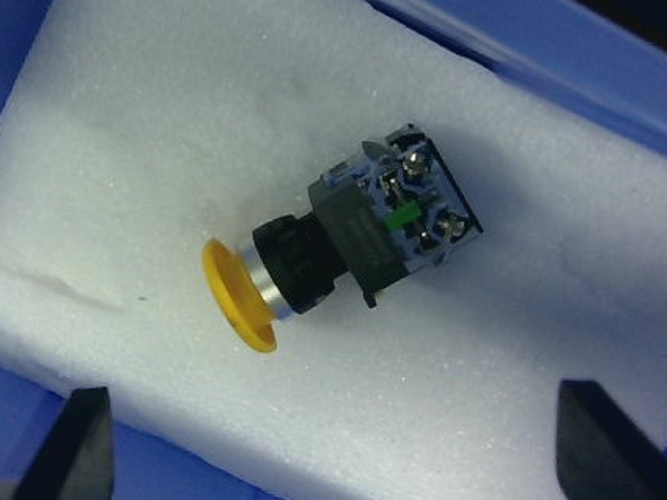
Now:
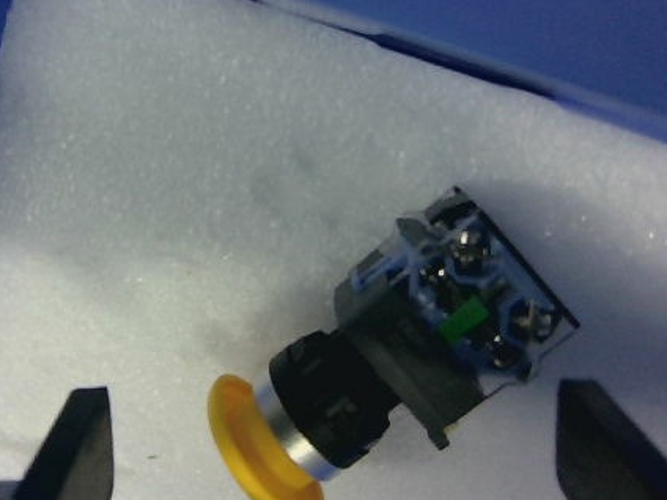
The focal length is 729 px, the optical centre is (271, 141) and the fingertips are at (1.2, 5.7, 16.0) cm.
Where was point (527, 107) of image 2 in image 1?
[473, 73]
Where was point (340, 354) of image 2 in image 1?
[310, 228]
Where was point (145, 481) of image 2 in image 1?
[131, 318]
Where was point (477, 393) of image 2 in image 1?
[404, 270]
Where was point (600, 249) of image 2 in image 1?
[505, 185]
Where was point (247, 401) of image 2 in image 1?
[234, 256]
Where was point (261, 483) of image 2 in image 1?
[239, 311]
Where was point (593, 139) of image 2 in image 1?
[516, 105]
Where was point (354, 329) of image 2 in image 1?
[323, 212]
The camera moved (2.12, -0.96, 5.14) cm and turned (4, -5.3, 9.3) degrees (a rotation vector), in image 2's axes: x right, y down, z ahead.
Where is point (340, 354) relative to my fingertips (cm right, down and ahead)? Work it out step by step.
Match in image 1: (310, 228)
Lens distortion: small
With the camera's turn undone = (310, 228) rotated by (-4, 5.3, -9.3) degrees = (397, 268)
Shift in y = 268 − 354 = -86 px
Pixels from centre = 268 − 141 = 127 px
Depth = (focal length × move down − pixels from centre × move ahead) / shift = (729 × (-0.96) − 127 × 5.14) / (-86) = (-699.84 − 652.78) / (-86) = -1352.62 / (-86) = 15.7 cm
Right of the camera = (x − centre x) × depth / focal length = (340 − 271) × 15.7 / 729 = 1.5 cm
Down from the camera = (y − centre y) × depth / focal length = (354 − 141) × 15.7 / 729 = 4.6 cm
Offset = (right, down, depth) − fingertips = (1.5, 4.6, 15.7) − (1.2, 5.7, 16.0) = (0.3, -1.1, -0.3) cm
Between the fingers? maybe
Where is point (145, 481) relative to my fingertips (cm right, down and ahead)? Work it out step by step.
Match in image 1: (131, 318)
Lens distortion: small
With the camera's turn undone = (131, 318) rotated by (-4, 5.3, -9.3) degrees = (232, 386)
Shift in y = 386 − 481 = -95 px
Pixels from centre = 386 − 141 = 245 px
Depth = (focal length × move down − pixels from centre × move ahead) / shift = (729 × (-0.96) − 245 × 5.14) / (-95) = (-699.84 − 1259.3) / (-95) = -1959.14 / (-95) = 20.6 cm
Right of the camera = (x − centre x) × depth / focal length = (145 − 271) × 20.6 / 729 = -3.6 cm
Down from the camera = (y − centre y) × depth / focal length = (481 − 141) × 20.6 / 729 = 9.6 cm
Offset = (right, down, depth) − fingertips = (-3.6, 9.6, 20.6) − (1.2, 5.7, 16.0) = (-4.8, 3.9, 4.6) cm
Between the fingers? no
